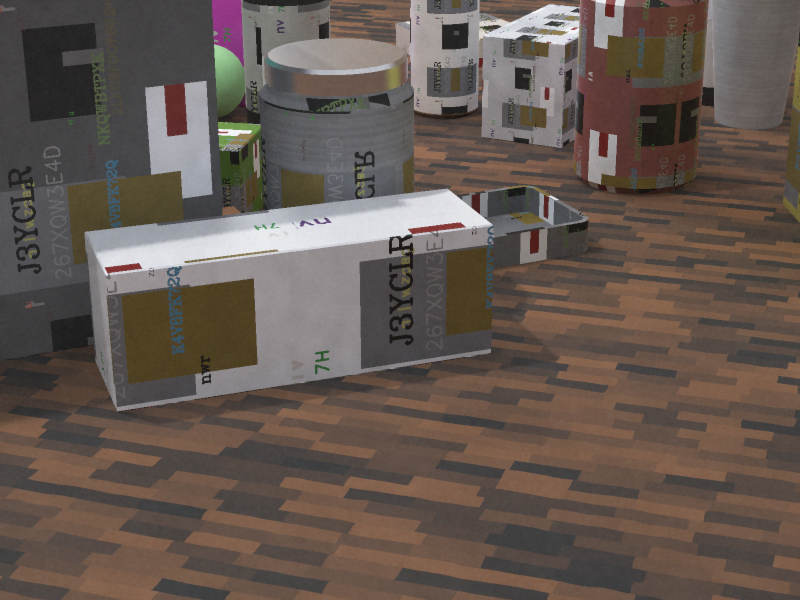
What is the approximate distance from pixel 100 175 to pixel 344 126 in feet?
0.41

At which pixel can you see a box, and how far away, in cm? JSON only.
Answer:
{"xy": [288, 296], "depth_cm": 73.3}

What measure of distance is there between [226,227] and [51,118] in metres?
0.10

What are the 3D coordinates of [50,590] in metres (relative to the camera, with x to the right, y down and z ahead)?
(-0.133, 0.110, 0.585)

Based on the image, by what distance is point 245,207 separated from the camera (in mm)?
959

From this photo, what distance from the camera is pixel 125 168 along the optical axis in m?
0.77

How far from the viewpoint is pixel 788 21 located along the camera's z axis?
1.12 metres

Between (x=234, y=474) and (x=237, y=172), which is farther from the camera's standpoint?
(x=237, y=172)

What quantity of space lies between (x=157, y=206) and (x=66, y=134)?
61 millimetres

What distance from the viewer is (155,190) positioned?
780mm

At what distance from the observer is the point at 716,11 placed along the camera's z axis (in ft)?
3.74

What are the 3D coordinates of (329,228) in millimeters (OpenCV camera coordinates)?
(-34, -35, 752)

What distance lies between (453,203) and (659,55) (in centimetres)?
25.7

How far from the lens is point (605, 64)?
98.9cm

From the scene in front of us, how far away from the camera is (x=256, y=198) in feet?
3.22

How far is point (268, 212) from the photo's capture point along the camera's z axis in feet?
2.54

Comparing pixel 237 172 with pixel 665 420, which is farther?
pixel 237 172

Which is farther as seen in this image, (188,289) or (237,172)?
(237,172)
